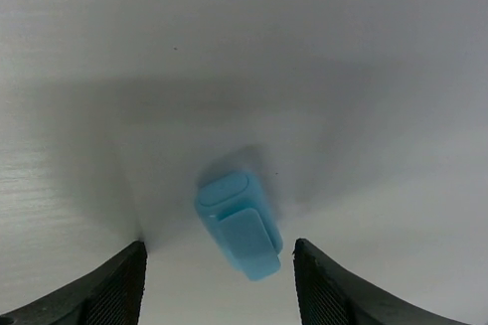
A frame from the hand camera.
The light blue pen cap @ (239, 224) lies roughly 2.3 cm from the fingertips.
